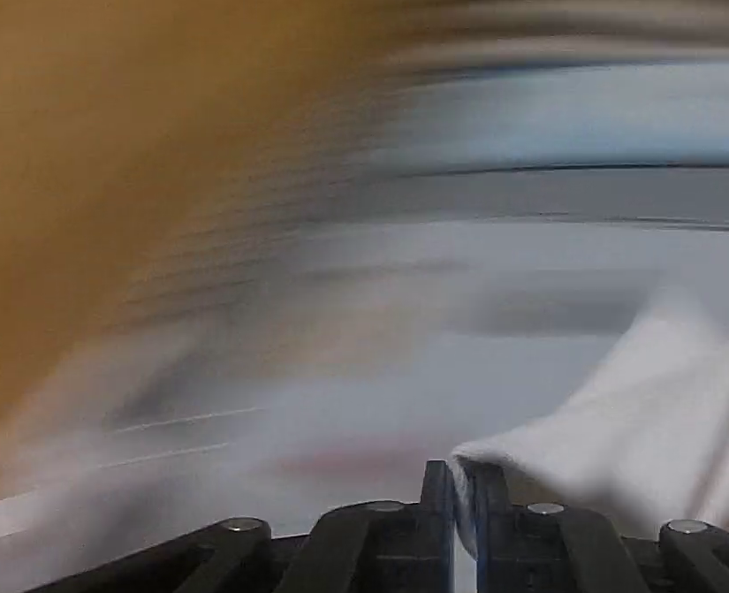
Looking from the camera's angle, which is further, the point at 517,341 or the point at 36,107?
the point at 36,107

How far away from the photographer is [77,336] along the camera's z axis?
0.577 m

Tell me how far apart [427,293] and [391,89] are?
396 millimetres

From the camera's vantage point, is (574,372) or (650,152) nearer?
(574,372)

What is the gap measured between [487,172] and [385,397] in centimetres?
28.0

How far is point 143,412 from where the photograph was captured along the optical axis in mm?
596

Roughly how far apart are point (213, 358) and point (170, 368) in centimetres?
5.8

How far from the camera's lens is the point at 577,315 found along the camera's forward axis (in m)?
0.424

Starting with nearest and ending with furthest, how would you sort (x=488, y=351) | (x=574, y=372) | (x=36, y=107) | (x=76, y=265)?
(x=574, y=372) → (x=488, y=351) → (x=36, y=107) → (x=76, y=265)

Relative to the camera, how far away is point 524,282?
18.77 inches

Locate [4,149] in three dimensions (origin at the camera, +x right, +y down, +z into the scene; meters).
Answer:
(-0.308, -0.123, 0.488)

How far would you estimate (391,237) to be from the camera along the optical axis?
2.021ft

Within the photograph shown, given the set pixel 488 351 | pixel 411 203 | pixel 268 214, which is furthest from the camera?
pixel 268 214

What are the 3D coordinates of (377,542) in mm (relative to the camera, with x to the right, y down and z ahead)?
(1, 39, 100)

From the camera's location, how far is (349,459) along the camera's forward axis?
0.425 metres

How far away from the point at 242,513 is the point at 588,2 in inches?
24.82

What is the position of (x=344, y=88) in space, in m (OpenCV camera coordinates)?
(-0.029, -0.249, 0.767)

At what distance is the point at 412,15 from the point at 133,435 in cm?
61.5

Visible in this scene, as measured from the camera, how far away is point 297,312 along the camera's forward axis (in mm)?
595

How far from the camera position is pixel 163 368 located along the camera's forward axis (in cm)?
63.5

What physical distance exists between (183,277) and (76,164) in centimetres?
16.7

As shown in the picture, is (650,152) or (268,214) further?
(268,214)

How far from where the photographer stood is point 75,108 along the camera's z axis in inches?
21.34
